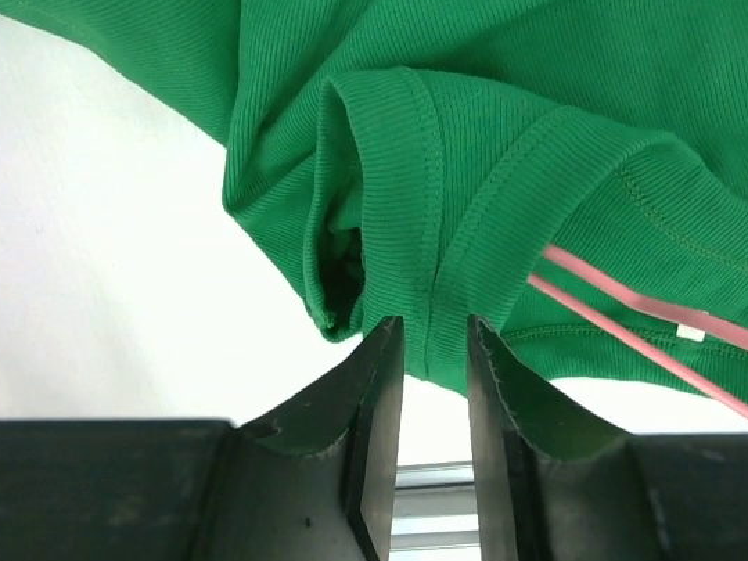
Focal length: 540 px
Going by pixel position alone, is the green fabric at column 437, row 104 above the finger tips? yes
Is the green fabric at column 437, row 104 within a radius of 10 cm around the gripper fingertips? yes
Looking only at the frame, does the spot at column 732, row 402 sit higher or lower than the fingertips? lower
